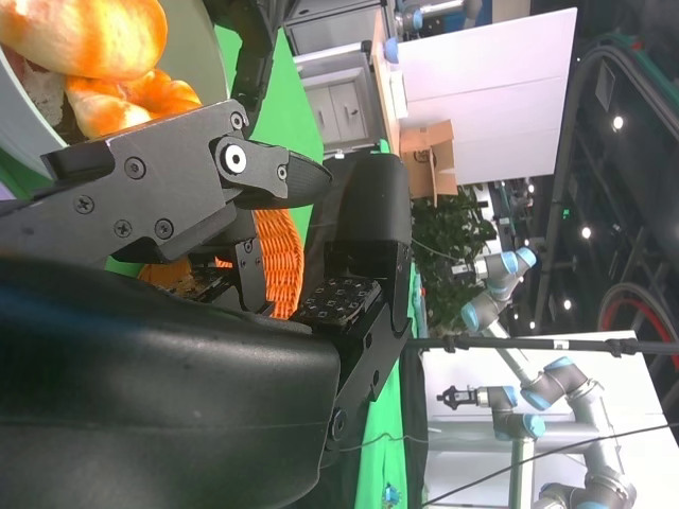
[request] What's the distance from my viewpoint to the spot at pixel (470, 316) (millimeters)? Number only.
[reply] 1691
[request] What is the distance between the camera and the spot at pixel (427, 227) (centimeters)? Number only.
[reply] 463.6
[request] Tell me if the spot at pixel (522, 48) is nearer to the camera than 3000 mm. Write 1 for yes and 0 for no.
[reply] 1
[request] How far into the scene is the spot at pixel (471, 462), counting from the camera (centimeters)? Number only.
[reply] 167.0
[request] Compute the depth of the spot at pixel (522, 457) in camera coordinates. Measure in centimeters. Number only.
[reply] 127.9
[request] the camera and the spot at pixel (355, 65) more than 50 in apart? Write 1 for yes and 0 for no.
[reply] 1
